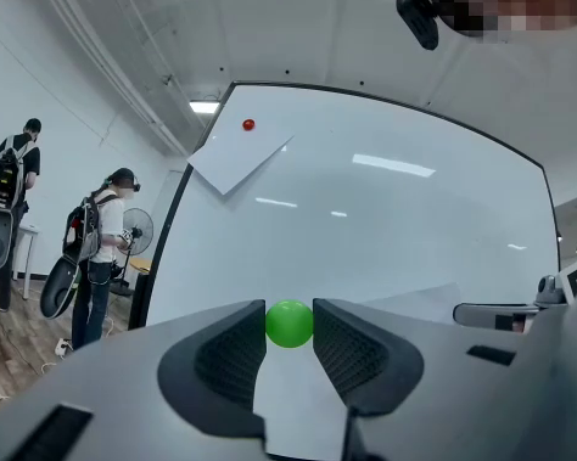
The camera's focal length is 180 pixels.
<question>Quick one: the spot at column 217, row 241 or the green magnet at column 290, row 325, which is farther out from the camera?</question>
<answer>spot at column 217, row 241</answer>
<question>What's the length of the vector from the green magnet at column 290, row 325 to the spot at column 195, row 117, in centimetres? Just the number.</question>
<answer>369.7</answer>
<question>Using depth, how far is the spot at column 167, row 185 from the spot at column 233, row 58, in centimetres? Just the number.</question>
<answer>254.6</answer>
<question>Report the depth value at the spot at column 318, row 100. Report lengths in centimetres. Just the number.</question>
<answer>38.3</answer>
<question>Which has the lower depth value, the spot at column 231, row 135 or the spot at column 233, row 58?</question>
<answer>spot at column 231, row 135</answer>
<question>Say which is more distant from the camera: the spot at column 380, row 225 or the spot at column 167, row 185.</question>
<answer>spot at column 167, row 185</answer>
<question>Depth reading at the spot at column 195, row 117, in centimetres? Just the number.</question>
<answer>270.6</answer>
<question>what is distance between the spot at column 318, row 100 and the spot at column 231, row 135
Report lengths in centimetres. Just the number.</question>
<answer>22.9</answer>
